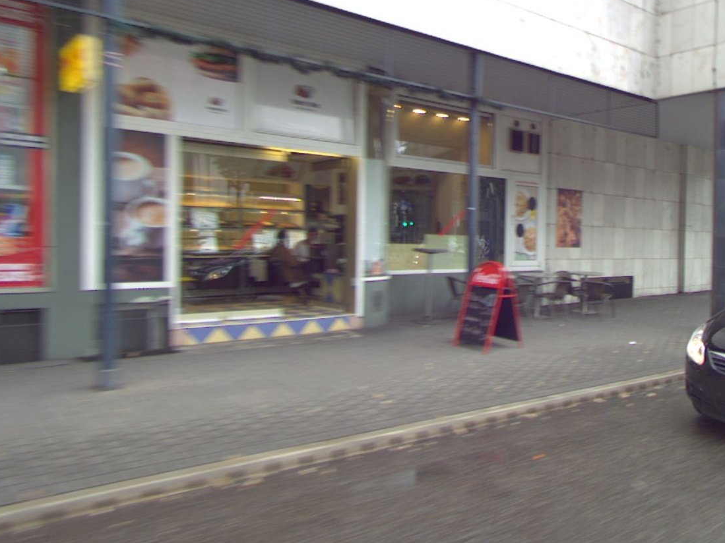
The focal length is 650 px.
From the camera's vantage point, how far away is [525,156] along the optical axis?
1247 cm

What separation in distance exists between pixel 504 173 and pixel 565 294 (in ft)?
8.52

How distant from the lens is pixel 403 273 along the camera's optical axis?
1095 centimetres

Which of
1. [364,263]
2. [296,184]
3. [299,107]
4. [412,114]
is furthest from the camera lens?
[296,184]

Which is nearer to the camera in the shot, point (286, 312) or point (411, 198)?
point (286, 312)

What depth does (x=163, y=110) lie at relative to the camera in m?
7.94

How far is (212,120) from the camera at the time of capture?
8.24 meters

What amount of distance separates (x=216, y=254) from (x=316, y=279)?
2.09 m

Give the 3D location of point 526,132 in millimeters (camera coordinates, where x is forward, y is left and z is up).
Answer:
(12424, -3204, 2617)

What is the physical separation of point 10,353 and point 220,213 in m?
5.95

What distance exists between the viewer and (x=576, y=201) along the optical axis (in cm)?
1338

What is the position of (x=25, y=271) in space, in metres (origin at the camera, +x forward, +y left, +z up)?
(7.29, 3.39, 0.01)

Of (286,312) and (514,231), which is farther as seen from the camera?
(514,231)

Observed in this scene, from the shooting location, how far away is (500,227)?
478 inches

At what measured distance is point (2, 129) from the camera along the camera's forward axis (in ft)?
23.3

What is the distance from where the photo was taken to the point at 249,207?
12491 millimetres

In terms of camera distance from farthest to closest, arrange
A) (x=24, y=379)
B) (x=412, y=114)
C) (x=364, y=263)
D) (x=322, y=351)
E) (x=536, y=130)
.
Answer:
(x=536, y=130) > (x=412, y=114) > (x=364, y=263) > (x=322, y=351) > (x=24, y=379)

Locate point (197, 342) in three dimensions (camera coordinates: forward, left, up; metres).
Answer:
(8.19, 1.92, -0.81)

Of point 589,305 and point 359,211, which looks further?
point 589,305

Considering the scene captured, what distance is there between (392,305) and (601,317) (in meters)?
3.71

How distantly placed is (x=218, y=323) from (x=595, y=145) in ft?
30.1

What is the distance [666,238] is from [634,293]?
188 centimetres

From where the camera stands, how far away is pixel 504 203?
12116 millimetres
